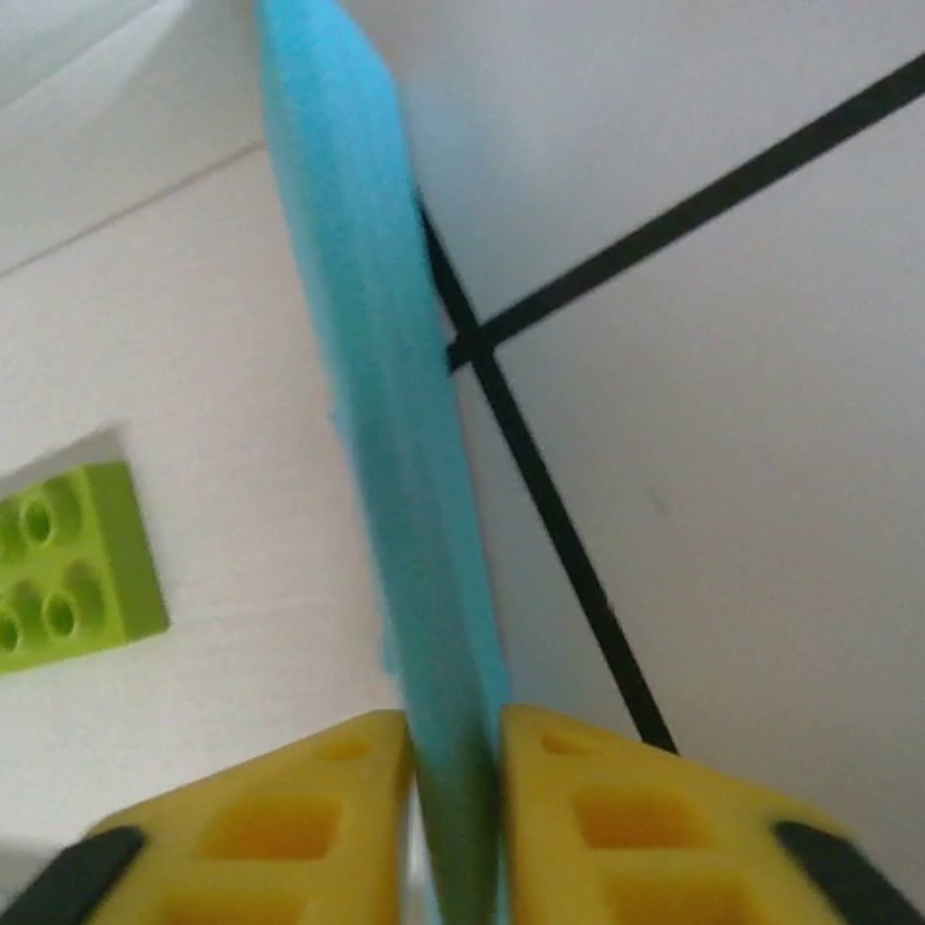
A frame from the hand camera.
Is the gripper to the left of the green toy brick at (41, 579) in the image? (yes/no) no
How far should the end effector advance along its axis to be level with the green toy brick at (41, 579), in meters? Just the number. 0.05
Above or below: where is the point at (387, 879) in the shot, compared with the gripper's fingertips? below
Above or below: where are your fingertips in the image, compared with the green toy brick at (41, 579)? below
